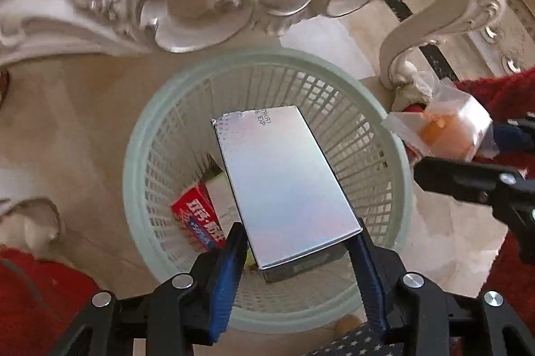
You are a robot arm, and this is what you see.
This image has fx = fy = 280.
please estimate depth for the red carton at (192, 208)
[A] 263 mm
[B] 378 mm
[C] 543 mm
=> [A]
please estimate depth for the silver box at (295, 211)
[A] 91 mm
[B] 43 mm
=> [A]
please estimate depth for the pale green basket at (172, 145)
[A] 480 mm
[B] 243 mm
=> [B]
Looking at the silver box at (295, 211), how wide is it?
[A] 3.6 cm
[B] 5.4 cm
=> [A]
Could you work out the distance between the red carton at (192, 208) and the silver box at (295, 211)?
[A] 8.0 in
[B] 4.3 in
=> [A]
